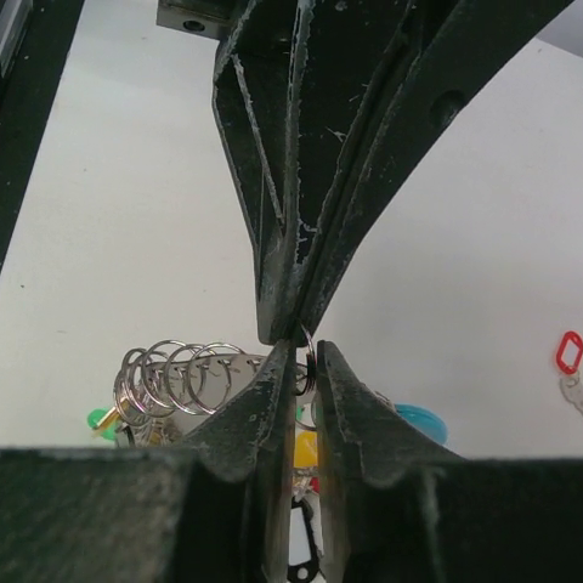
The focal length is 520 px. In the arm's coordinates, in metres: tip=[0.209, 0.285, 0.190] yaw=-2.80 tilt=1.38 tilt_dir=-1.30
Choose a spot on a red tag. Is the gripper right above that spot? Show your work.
Red tag: at (571, 362)
Where the gripper would land: (197, 457)
Error right in the picture ~ 0.316 m
Error up in the picture ~ 0.097 m
Picture right, in the arm's axes = (cos(yaw), sin(yaw)) = (cos(-2.80), sin(-2.80)) = (-0.942, -0.335)
Picture up, in the arm's axes = (-sin(yaw), cos(yaw)) = (0.335, -0.942)
Move = error right * picture right + error up * picture up = 0.316 * (-0.942, -0.335) + 0.097 * (0.335, -0.942) = (-0.265, -0.197) m
New position = tip + move = (0.209, 0.285) + (-0.265, -0.197) = (-0.056, 0.088) m
Distance to move = sqrt((-0.265)**2 + (-0.197)**2) = 0.330 m
Lined up (within 0.02 m)? 0.330 >= 0.02, so no
